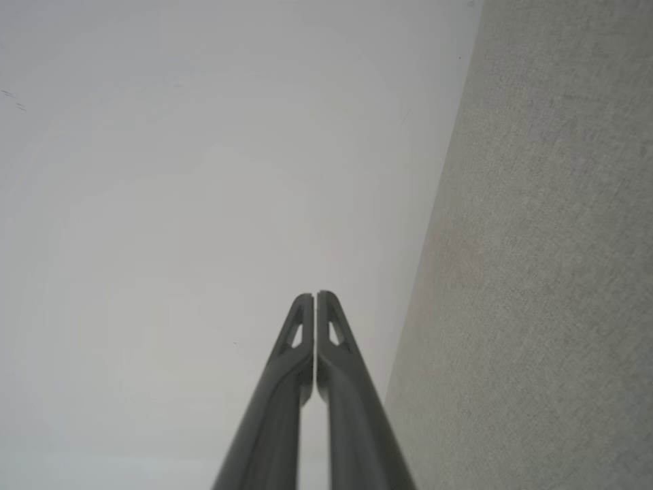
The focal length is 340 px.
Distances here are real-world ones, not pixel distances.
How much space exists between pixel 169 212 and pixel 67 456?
64.5 cm

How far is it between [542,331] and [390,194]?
372 millimetres

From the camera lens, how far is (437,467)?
1.134ft

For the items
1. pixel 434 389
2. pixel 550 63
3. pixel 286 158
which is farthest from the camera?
pixel 286 158

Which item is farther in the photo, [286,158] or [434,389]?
[286,158]

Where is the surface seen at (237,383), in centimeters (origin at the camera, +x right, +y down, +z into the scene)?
(-18.0, 28.3, 68.4)

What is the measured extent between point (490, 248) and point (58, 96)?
1.901 ft

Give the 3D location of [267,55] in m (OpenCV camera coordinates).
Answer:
(-0.081, -0.263, 0.464)

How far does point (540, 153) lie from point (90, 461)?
1.00 m

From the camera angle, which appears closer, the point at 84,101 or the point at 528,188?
the point at 528,188

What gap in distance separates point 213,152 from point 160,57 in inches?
5.64

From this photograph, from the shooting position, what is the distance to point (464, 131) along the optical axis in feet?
1.09

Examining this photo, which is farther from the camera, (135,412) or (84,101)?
(135,412)

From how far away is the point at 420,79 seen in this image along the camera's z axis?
0.49 metres

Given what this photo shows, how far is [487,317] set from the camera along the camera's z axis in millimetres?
262

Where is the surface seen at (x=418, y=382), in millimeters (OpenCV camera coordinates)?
(112, 167, 419)

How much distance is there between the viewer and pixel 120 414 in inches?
26.88

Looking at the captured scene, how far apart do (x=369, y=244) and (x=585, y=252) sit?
1.346 feet

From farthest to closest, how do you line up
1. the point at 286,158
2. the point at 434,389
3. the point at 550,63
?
1. the point at 286,158
2. the point at 434,389
3. the point at 550,63

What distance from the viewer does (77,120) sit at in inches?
18.36

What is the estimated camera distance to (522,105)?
0.23m

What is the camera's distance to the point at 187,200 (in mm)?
530

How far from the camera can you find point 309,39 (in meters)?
0.46
